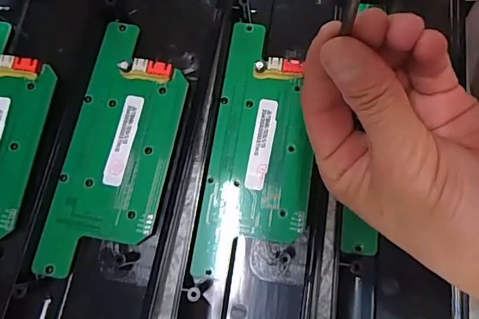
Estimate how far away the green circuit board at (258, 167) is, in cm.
23.6
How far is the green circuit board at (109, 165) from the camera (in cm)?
23.5
